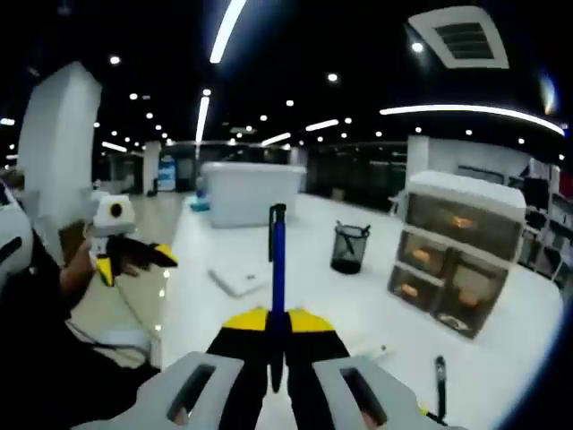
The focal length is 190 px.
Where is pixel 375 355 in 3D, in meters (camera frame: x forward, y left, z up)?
(0.169, -0.116, -0.164)

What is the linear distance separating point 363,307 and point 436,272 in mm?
139

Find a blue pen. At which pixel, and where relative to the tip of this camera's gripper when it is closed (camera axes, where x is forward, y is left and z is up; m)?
(278, 269), offset (-0.014, 0.013, 0.026)

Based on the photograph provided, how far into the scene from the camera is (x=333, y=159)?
553.3 cm

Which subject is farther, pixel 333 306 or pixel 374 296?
pixel 374 296

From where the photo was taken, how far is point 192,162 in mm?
6060

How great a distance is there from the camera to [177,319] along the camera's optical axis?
0.23m

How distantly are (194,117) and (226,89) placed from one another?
189.9cm

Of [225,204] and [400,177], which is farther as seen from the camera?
[400,177]

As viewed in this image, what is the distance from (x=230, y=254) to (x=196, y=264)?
10.1 cm

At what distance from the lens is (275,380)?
0.303 feet

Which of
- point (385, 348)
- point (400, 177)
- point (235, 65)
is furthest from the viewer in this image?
point (400, 177)

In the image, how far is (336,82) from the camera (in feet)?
8.88

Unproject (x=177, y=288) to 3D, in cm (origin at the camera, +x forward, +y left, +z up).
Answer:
(31.4, 20.1, -12.9)

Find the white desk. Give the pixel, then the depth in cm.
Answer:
(295,296), 32.9 cm

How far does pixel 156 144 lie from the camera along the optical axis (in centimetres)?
544.7

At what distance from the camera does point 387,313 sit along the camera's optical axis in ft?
0.87

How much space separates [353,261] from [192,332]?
0.35 metres

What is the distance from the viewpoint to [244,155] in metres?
6.17
